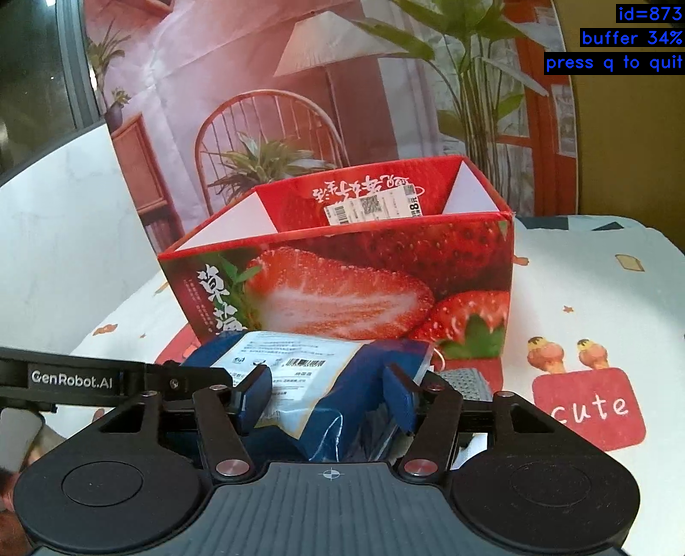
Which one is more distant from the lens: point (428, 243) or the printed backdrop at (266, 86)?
Given point (428, 243) and the printed backdrop at (266, 86), the farther one from the lens is the printed backdrop at (266, 86).
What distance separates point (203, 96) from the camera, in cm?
From the viewpoint of this photo, point (203, 96) is 62.9 centimeters away.
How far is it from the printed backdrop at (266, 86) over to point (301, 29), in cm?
Measured in 3D, the distance from the printed backdrop at (266, 86) to point (301, 29) is 15.5 centimeters.
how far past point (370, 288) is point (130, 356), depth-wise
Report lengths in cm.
Depth-wise, point (130, 356) exceeds point (370, 288) by 14.9 centimeters.
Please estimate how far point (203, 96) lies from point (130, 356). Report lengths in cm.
The vector from point (203, 96) to point (130, 356) has a length of 63.1 centimeters.
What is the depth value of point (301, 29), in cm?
The picture puts point (301, 29) at a depth of 48.4 centimeters.
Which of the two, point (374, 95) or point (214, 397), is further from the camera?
Out of point (374, 95) and point (214, 397), the one further from the camera is point (374, 95).
